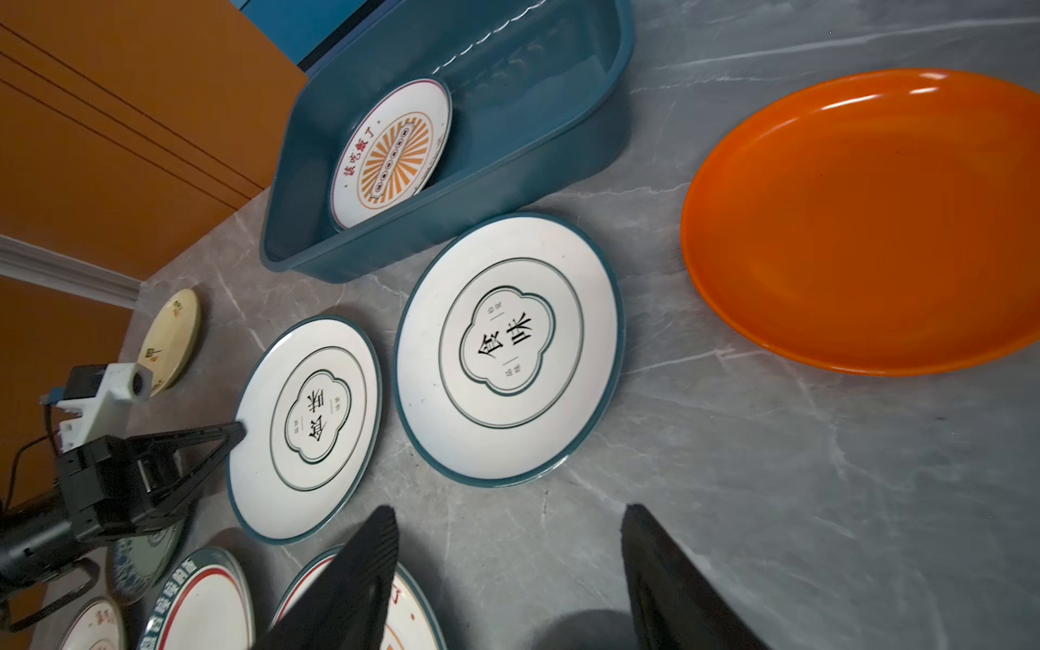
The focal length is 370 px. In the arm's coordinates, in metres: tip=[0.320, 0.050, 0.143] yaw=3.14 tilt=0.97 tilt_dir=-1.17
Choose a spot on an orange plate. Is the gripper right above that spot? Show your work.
Orange plate: at (861, 210)
Where the gripper would land: (624, 498)
Error right in the image: about 0.135 m
Error up in the image: about 0.124 m
Image right, in the arm's axes = (cos(yaw), sin(yaw)) = (cos(3.14), sin(3.14)) = (-1.000, 0.002)
Image up, in the arm's axes = (-sin(yaw), cos(yaw)) = (-0.002, -1.000)
Move = error right * image right + error up * image up = 0.135 * (-1.000, 0.002) + 0.124 * (-0.002, -1.000) = (-0.135, -0.124) m
Target = tip + move = (0.320, 0.050) + (-0.135, -0.124) = (0.185, -0.074) m
Distance to move = sqrt((-0.135)^2 + (-0.124)^2) = 0.183 m
Lined up (within 0.02 m)? 0.183 >= 0.02, so no
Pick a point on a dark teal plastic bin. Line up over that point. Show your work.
Dark teal plastic bin: at (528, 62)
Where the gripper would land: (624, 498)
Error right in the image: about -0.040 m
Error up in the image: about 0.346 m
Image right, in the arm's axes = (cos(yaw), sin(yaw)) = (cos(3.14), sin(3.14)) = (-1.000, 0.002)
Image up, in the arm's axes = (-sin(yaw), cos(yaw)) = (-0.002, -1.000)
Move = error right * image right + error up * image up = -0.040 * (-1.000, 0.002) + 0.346 * (-0.002, -1.000) = (0.039, -0.346) m
Target = tip + move = (0.320, 0.050) + (0.039, -0.346) = (0.359, -0.296) m
Distance to move = sqrt(0.039^2 + (-0.346)^2) = 0.348 m
Lined up already (within 0.02 m)? 0.348 >= 0.02, so no
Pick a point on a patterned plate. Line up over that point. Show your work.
Patterned plate: at (391, 154)
Where the gripper would land: (624, 498)
Error right in the image: about -0.199 m
Error up in the image: about 0.311 m
Image right, in the arm's axes = (cos(yaw), sin(yaw)) = (cos(3.14), sin(3.14)) = (-1.000, 0.002)
Image up, in the arm's axes = (-sin(yaw), cos(yaw)) = (-0.002, -1.000)
Move = error right * image right + error up * image up = -0.199 * (-1.000, 0.002) + 0.311 * (-0.002, -1.000) = (0.198, -0.311) m
Target = tip + move = (0.320, 0.050) + (0.198, -0.311) = (0.518, -0.261) m
Distance to move = sqrt(0.198^2 + (-0.311)^2) = 0.369 m
Lined up already (within 0.02 m)? 0.369 >= 0.02, so no
